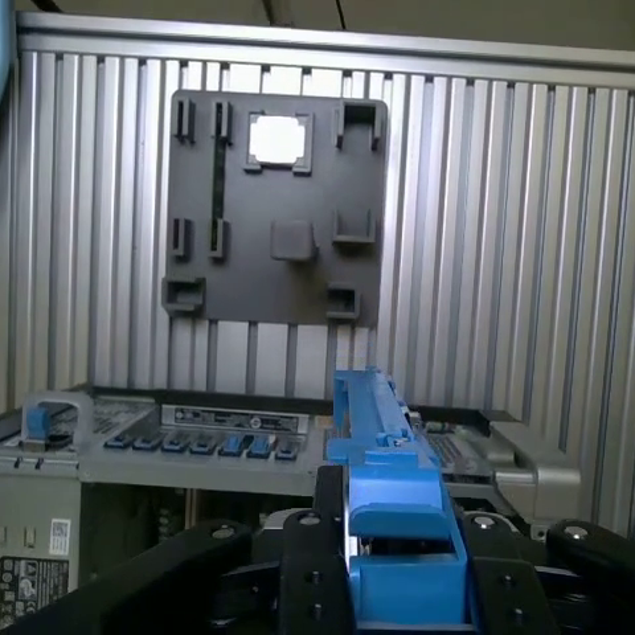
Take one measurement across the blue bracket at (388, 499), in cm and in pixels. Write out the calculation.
Physical size ≈ 2.0 cm
Edge pixels: (349, 507), (444, 490)
Apparent size = sqrt((444 - 349)^2 + (507 - 490)^2) = 97 px
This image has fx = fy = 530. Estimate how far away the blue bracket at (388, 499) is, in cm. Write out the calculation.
Depth = focal length * physical size / apparent size = 530 * 2.0 / 97 = 10.9 cm
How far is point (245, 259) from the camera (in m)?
0.501
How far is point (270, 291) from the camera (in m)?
0.504
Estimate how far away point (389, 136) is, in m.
0.508
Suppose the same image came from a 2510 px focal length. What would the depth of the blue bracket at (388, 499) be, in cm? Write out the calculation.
Depth = focal length * physical size / apparent size = 2510 * 2.0 / 97 = 51.8 cm
